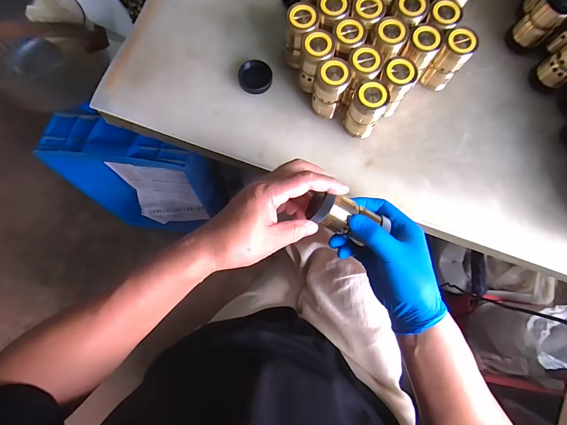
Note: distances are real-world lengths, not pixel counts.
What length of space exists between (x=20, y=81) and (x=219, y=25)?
0.481 metres

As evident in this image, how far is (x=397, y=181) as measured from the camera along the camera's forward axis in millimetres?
399

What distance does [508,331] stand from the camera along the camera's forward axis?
0.803 m

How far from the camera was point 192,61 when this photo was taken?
0.429 metres

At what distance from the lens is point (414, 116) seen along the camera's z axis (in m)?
0.418

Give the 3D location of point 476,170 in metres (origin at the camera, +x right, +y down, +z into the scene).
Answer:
(0.252, -0.055, 0.401)

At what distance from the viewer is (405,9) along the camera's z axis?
0.367m

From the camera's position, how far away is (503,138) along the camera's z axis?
408 mm

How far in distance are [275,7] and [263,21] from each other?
0.027m

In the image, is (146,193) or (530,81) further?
(146,193)

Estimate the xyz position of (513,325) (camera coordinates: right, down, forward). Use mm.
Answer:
(592, 292, 790)

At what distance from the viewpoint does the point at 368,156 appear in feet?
1.339

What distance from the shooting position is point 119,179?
3.271 ft

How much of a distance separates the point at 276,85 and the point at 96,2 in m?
0.469

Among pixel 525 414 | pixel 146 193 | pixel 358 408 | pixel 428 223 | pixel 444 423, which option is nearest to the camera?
pixel 444 423

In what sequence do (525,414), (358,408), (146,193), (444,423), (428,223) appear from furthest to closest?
(146,193) > (525,414) > (428,223) > (358,408) > (444,423)

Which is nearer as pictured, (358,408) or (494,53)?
(358,408)

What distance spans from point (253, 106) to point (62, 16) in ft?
1.662

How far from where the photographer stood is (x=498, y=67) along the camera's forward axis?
42.7 cm

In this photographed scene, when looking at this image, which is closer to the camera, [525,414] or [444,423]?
[444,423]

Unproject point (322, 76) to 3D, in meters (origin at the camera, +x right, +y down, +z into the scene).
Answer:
(0.046, -0.158, 0.355)

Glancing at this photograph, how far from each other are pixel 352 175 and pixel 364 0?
20.8cm

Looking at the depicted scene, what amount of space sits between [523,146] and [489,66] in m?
0.119
